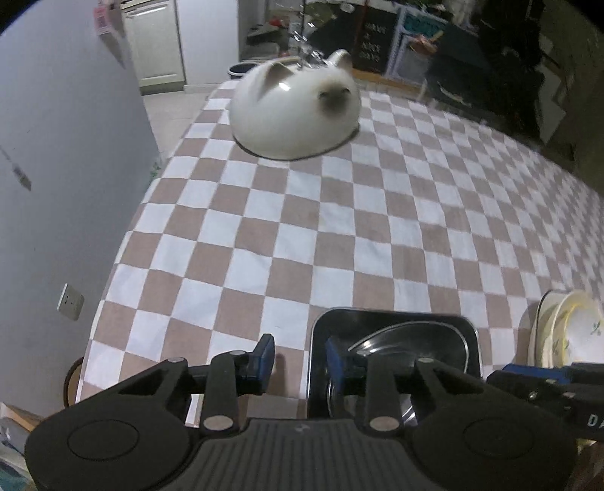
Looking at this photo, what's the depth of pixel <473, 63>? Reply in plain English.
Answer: The distance from the camera to pixel <473, 63> comes out to 113.2 cm.
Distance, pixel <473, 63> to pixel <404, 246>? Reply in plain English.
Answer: A string stretched from pixel <473, 63> to pixel <404, 246> would measure 183.6 cm.
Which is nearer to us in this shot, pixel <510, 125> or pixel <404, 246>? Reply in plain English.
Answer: Of pixel <510, 125> and pixel <404, 246>, the one in front from the camera's view is pixel <404, 246>.
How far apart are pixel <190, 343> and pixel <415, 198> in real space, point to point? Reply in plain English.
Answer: Pixel <415, 198> lies at a distance from pixel <190, 343> of about 28.9 cm.
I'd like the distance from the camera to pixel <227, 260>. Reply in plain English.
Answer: Pixel <227, 260> is at a depth of 25.2 cm.
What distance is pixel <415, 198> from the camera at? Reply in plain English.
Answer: The distance from the camera to pixel <415, 198> is 31.3 cm.
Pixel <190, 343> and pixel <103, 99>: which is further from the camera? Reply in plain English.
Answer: Between pixel <103, 99> and pixel <190, 343>, the one that lies farther from the camera is pixel <103, 99>.
